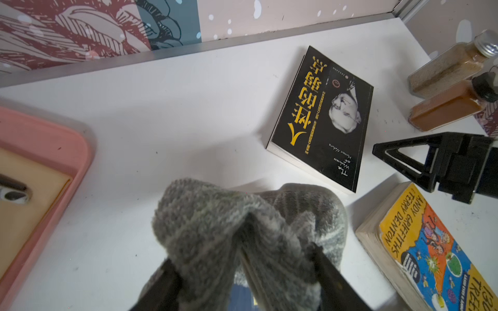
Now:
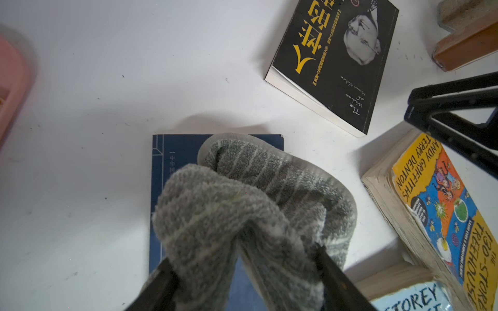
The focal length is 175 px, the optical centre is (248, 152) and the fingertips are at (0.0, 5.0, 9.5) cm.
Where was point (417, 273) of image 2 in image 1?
out of view
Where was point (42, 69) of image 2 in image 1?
[99, 149]
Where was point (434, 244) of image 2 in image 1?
[428, 300]
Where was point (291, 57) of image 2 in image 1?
[287, 133]
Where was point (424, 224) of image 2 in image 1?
[416, 279]
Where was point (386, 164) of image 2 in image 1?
[375, 221]
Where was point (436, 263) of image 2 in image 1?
out of view
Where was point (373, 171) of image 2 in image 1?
[364, 226]
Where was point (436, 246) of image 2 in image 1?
[431, 302]
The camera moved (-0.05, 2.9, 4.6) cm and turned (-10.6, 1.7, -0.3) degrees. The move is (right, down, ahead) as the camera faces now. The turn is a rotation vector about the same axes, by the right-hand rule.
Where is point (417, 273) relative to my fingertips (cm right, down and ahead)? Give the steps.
Match in image 1: out of view, so can't triangulate
Estimated depth ≈ 20.7 cm
Right of the camera ≈ 20.2 cm
Down from the camera ≈ 13.4 cm
Offset = (right, down, depth) − fingertips = (20.2, 13.4, 20.7) − (0.0, 5.0, 9.5) = (20.2, 8.4, 11.2) cm
Would closing now pinch that exact spot? no
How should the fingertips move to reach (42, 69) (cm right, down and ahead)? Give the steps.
Match in image 1: (99, 149)
Lens distortion: small, but non-square pixels can throw off triangulation
Estimated depth ≈ 15.8 cm
Right of the camera ≈ -18.7 cm
Down from the camera ≈ -7.1 cm
Offset = (right, down, depth) − fingertips = (-18.7, -7.1, 15.8) − (0.0, 5.0, 9.5) = (-18.7, -12.1, 6.3) cm
Would closing now pinch that exact spot? no
